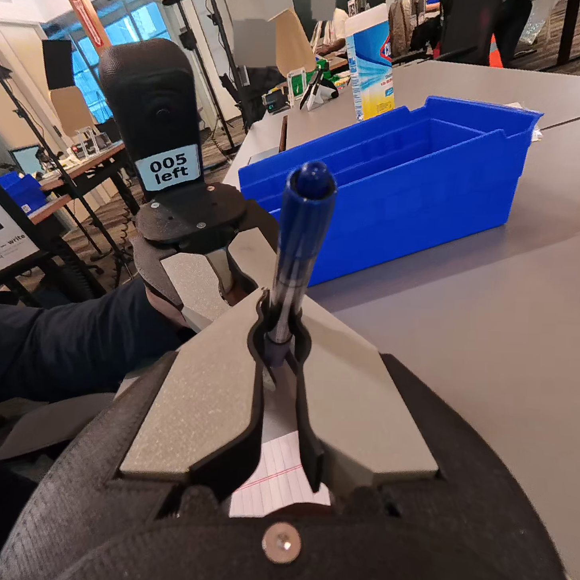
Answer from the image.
<question>Can you tell me whether the point at 119,89 or the point at 307,206 is closer to the camera?</question>
<answer>The point at 307,206.</answer>
<question>Depth of the point at 219,193 from the viewer (cm)?</question>
<answer>23.2 cm.</answer>
<question>depth check: the point at 432,356 beyond the point at 488,19?</question>
<answer>No.</answer>
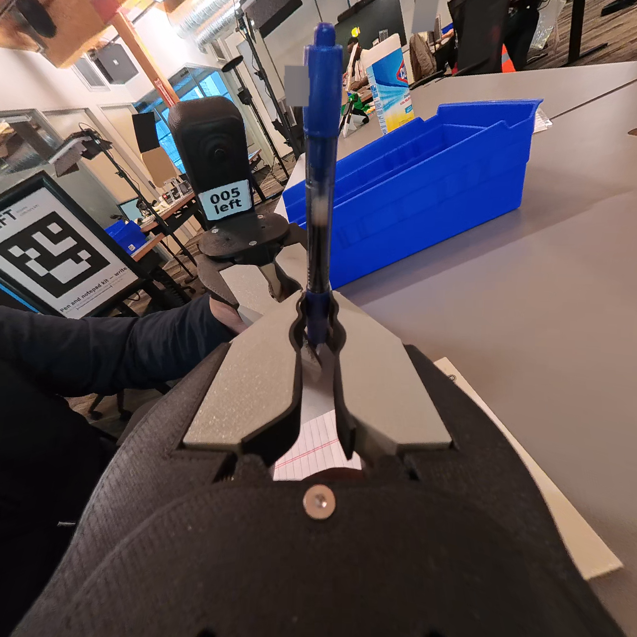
<question>Can you tell me whether the point at 499,137 or the point at 320,56 is closer to the camera?</question>
<answer>The point at 320,56.</answer>
<question>Depth of the point at 289,266 from the viewer (cm)?</question>
<answer>19.0 cm.</answer>
<question>depth check: the point at 88,261 beyond the point at 336,268?</question>
<answer>Yes.</answer>
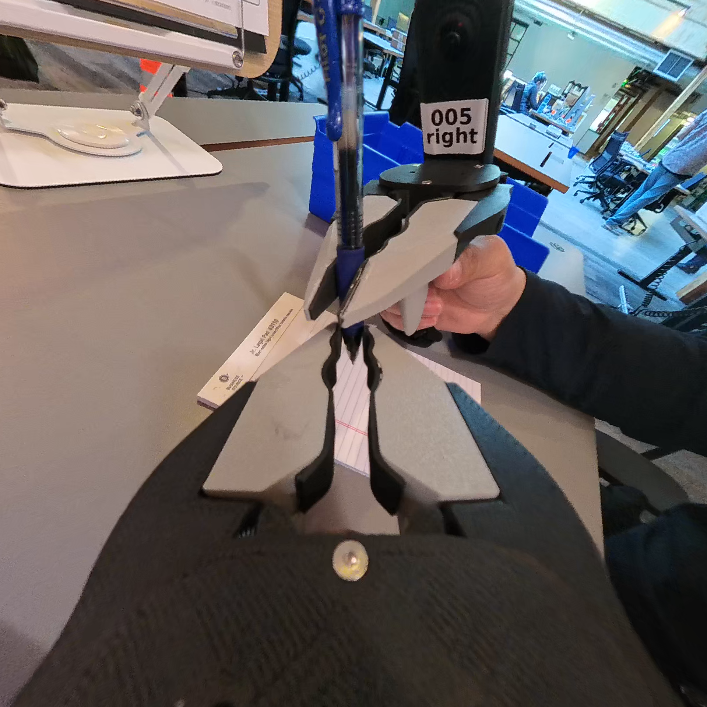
<question>Can you tell me whether the point at 636,17 or the point at 101,355 is closer to the camera?</question>
<answer>The point at 101,355.</answer>
<question>Depth of the point at 348,285 from the viewer (cm)?</question>
<answer>12.3 cm.</answer>
<question>depth check: the point at 72,214 beyond the point at 218,151?</question>
<answer>No.</answer>
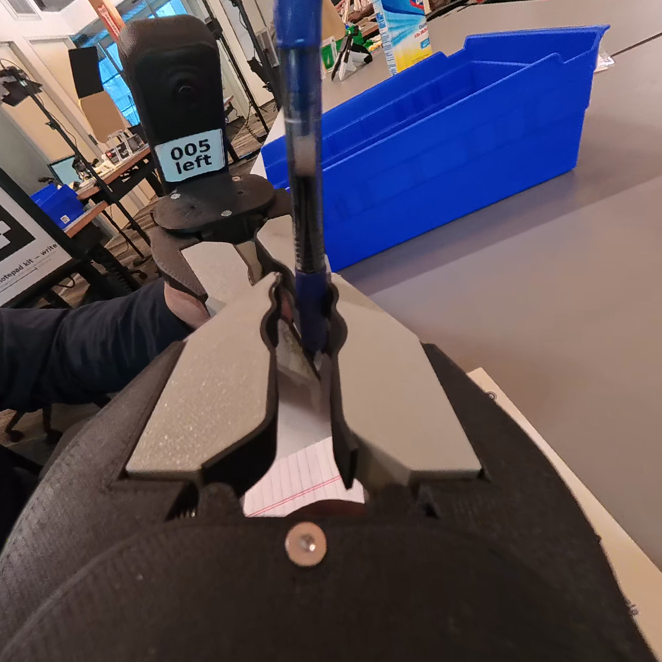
<question>Can you tell me whether the point at 480,358 or the point at 176,118 is closer to the camera?</question>
<answer>The point at 176,118.</answer>
<question>Depth of the point at 309,462 from the viewer (cm)?</question>
<answer>21.3 cm.</answer>
<question>depth check: the point at 582,543 beyond the point at 289,205?</question>
<answer>No.</answer>
